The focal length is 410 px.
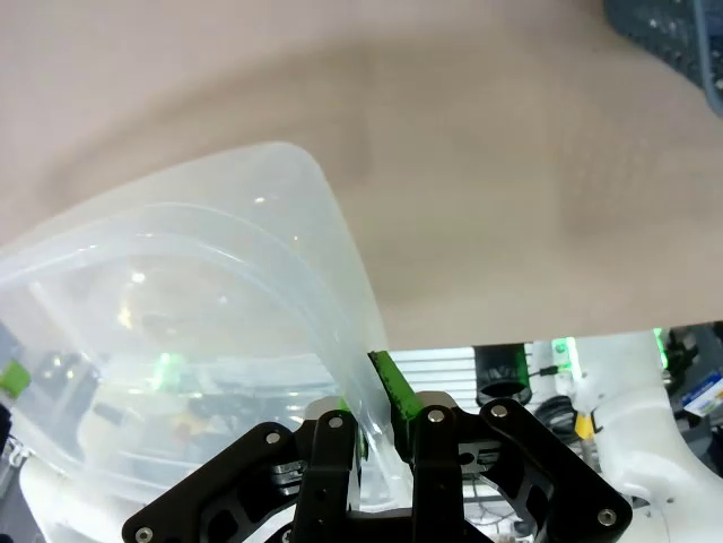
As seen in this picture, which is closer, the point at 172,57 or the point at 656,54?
the point at 656,54

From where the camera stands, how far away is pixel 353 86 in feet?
0.808

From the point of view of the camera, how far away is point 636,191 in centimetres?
26.2

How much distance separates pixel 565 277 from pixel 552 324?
5.9 centimetres

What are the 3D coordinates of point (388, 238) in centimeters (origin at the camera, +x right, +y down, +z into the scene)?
(2.1, -3.3, 32.4)

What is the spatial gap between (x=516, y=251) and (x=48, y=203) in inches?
18.23

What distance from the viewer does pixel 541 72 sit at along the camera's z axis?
221 mm

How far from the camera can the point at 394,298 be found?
366mm

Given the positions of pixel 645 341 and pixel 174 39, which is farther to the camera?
pixel 645 341

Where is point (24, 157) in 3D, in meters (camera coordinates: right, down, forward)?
(-0.346, -0.125, 0.304)

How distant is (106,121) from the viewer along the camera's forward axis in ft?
0.905

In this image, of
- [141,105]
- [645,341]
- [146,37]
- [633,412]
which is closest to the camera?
[146,37]

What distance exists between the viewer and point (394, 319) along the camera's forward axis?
38.3cm

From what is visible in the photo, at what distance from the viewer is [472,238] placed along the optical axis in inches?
12.33

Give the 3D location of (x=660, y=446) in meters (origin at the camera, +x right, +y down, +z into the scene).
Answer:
(0.332, 0.185, 0.344)

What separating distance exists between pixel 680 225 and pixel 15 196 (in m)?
0.669

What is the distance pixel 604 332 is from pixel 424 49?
0.316 meters

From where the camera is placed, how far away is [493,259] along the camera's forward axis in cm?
32.5

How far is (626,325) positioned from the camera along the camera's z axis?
0.352m

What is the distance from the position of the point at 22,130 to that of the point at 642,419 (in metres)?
0.731

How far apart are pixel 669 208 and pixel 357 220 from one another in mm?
258

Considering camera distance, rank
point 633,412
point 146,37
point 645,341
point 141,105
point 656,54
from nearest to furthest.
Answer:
1. point 656,54
2. point 146,37
3. point 141,105
4. point 633,412
5. point 645,341

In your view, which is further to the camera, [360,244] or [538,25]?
[360,244]
